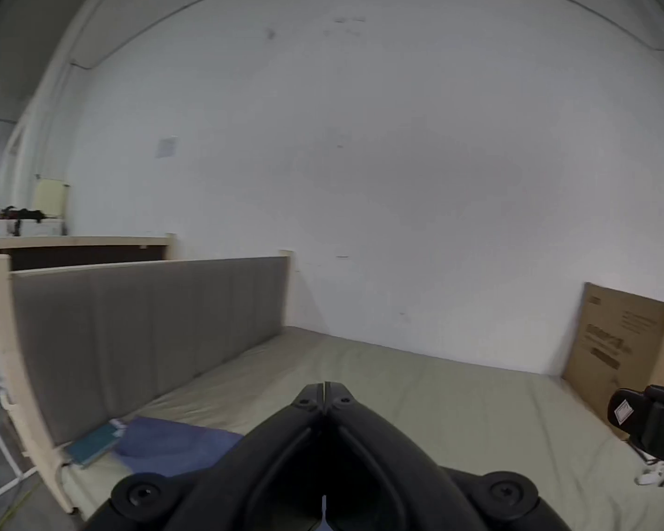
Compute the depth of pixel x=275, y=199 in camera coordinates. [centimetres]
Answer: It's about 132.8 cm away.
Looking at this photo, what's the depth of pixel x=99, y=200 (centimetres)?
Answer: Maybe 183.0 cm.
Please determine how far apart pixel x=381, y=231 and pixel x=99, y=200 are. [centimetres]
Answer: Just about 255.8 cm.
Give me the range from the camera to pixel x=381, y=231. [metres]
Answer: About 1.196 m.
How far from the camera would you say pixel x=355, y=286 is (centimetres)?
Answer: Its depth is about 124.1 cm.
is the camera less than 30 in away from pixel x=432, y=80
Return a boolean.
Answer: false
